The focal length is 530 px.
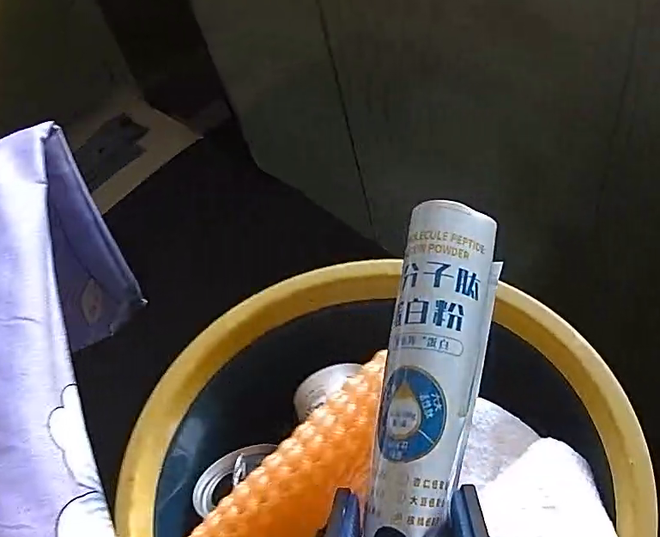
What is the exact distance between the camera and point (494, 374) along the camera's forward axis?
0.24 m

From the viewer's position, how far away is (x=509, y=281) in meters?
0.72

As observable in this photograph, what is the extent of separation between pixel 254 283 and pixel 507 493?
36.90 inches

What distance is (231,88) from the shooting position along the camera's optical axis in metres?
1.04

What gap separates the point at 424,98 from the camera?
59.5 centimetres

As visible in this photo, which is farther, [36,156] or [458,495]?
[36,156]

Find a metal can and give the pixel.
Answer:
(221, 488)

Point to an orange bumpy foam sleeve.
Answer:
(263,501)

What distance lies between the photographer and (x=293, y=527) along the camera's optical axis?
158 mm

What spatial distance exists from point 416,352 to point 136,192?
1.43 meters

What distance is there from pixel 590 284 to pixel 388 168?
34.5cm

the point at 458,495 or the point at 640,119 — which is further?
the point at 640,119

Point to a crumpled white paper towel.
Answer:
(540,492)

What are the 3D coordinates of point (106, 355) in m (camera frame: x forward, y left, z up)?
(1.088, 0.498, -0.170)

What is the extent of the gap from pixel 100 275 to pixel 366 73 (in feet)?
1.32

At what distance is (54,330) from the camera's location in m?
0.26

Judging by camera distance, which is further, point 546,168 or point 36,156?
point 546,168

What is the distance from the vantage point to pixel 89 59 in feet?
5.29

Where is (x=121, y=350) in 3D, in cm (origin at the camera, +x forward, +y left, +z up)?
(108.2, 45.8, -16.1)

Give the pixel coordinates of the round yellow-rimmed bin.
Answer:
(634,466)

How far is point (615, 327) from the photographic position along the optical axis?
1.888 feet
